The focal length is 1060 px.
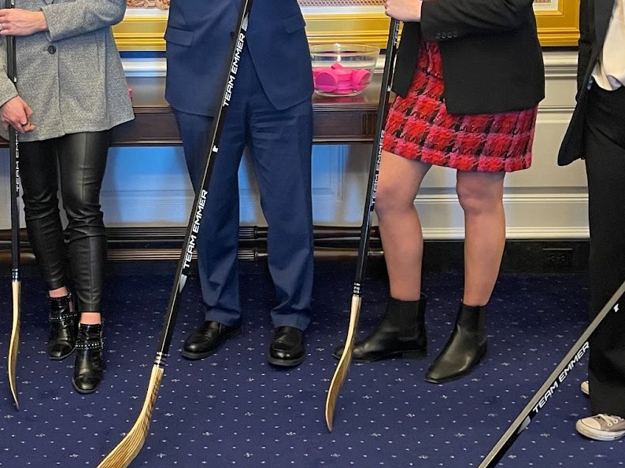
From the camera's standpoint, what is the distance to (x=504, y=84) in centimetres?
287

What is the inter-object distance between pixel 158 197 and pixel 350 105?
3.18 ft

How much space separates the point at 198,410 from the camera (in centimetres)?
300

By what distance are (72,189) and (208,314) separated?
64 cm

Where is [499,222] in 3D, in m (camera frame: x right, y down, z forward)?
(0.54, -0.03, 3.11)

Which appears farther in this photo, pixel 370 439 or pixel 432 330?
pixel 432 330

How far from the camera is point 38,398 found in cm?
305

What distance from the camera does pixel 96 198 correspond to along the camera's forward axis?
3135 mm

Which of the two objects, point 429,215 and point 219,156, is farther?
point 429,215

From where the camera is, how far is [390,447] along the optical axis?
9.24ft

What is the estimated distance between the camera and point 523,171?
13.3 feet

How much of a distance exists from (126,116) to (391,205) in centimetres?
82

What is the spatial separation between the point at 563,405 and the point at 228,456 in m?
0.97

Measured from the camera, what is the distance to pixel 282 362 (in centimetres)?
323

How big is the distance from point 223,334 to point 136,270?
0.81m

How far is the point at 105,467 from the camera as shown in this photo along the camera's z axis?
2539 mm

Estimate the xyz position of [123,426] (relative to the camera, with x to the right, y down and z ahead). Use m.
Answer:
(-0.51, 0.52, 2.89)

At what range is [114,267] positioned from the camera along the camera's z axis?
4088mm

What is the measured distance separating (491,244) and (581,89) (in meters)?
0.54

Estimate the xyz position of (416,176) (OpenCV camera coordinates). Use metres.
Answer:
(0.29, -0.17, 3.07)
